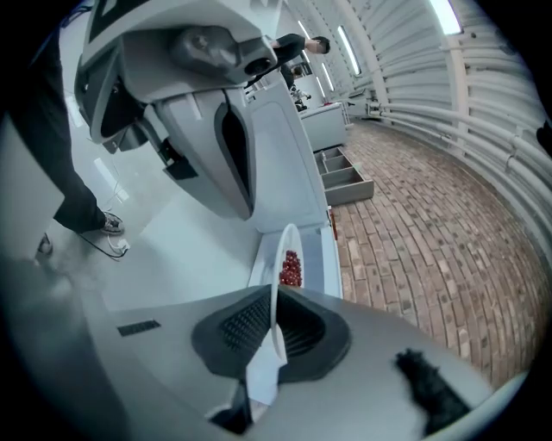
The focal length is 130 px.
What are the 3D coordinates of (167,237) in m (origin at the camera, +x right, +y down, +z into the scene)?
(-0.193, 0.031, 0.189)

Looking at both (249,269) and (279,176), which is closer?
(279,176)

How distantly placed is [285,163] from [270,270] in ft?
0.972

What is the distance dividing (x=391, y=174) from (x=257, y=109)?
1.153 m

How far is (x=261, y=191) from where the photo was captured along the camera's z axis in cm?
32.6

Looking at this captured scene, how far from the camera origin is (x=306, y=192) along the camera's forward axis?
0.987 feet

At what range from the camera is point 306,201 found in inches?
12.56

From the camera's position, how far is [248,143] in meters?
0.099

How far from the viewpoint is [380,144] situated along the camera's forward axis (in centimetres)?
124.3

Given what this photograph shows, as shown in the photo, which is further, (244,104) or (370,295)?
(370,295)

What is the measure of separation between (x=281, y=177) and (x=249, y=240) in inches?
8.61

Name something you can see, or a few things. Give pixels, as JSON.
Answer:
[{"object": "food", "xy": [291, 269]}]

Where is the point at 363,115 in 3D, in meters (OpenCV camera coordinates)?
(2.096, -2.544, 2.325)

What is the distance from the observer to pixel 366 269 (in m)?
0.495

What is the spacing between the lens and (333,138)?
151.9 cm

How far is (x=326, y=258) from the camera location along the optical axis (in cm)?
28.7

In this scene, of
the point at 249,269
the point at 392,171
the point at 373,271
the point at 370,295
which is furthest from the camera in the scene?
the point at 392,171

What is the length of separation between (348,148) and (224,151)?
1.921 meters
